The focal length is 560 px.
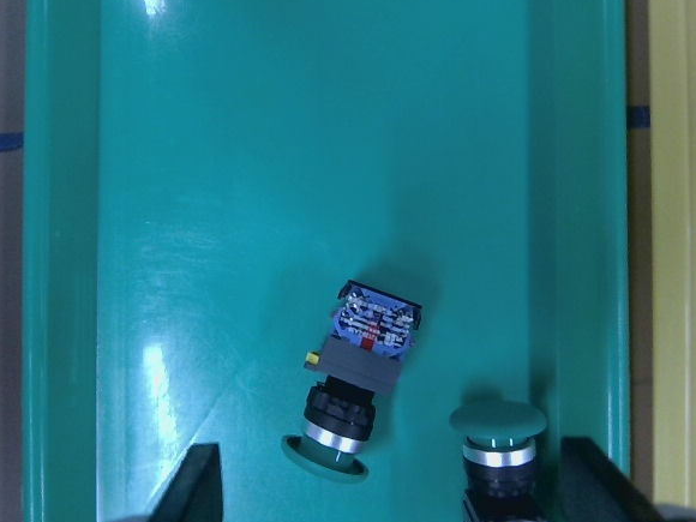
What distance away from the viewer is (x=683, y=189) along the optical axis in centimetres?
21.7

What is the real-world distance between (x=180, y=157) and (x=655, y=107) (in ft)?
0.662

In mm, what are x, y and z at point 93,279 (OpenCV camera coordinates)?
(-117, 8, 256)

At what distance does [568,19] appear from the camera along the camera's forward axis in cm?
24.1

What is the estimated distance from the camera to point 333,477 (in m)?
0.220

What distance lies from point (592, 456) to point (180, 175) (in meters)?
0.202

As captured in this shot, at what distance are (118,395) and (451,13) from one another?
0.758 ft

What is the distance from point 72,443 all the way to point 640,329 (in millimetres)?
247

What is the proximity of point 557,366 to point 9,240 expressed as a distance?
260mm

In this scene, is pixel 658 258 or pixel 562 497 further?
pixel 658 258

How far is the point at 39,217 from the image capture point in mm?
234

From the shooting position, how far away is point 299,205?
0.832ft

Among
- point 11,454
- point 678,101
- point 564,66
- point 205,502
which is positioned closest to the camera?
point 205,502

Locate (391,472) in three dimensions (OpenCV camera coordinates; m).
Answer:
(0.020, 0.095, 0.252)

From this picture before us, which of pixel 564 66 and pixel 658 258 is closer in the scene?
pixel 658 258

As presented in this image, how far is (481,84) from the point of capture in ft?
0.818

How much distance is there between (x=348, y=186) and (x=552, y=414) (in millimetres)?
136

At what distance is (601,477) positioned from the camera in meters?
0.123

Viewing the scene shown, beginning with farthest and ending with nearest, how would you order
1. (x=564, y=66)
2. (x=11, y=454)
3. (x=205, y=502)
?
(x=11, y=454) → (x=564, y=66) → (x=205, y=502)

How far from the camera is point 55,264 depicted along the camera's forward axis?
0.785 feet

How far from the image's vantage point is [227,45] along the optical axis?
0.837 ft

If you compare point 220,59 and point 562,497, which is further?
point 220,59

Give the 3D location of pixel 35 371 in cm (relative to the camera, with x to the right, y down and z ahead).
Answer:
(-13.2, 4.6, 23.5)
